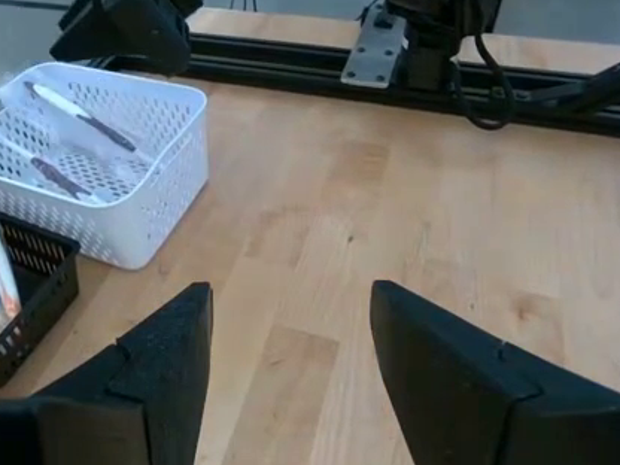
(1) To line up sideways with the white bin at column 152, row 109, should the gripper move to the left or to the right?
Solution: left
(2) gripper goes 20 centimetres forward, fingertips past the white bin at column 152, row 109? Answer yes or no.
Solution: no
